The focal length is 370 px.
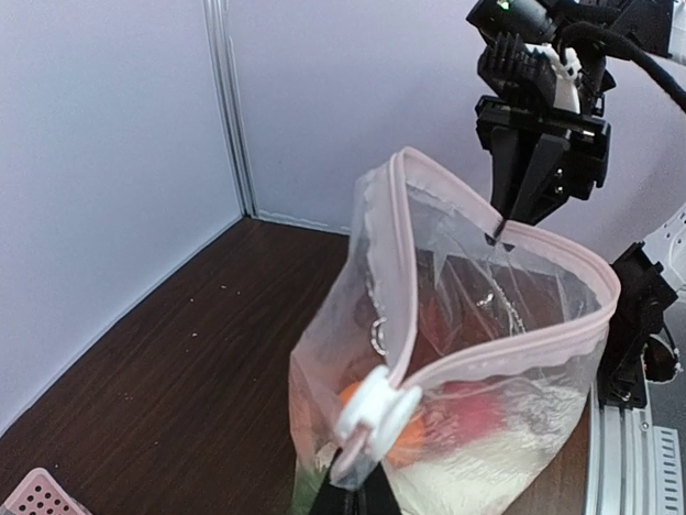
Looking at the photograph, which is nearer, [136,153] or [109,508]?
[109,508]

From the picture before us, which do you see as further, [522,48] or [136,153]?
[136,153]

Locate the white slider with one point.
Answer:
[375, 406]

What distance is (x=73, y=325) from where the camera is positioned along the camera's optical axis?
19.22 inches

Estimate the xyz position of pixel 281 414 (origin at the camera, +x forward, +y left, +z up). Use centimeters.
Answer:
(39.5, 7.1, -17.9)

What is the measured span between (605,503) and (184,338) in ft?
1.893

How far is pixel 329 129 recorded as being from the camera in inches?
26.67

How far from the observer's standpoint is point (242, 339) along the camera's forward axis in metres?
0.498

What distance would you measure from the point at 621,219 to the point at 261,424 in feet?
2.083

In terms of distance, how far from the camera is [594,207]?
20.56 inches

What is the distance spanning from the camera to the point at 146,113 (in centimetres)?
56.3

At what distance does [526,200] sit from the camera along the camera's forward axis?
0.213 metres

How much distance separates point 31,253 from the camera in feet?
1.356

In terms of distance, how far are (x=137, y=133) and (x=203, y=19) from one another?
286 mm

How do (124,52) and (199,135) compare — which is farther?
(199,135)

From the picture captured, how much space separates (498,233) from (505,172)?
47 mm

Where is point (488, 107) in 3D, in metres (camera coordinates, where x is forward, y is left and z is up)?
(0.237, -0.104, 0.109)

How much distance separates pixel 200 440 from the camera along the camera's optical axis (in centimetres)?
36.5
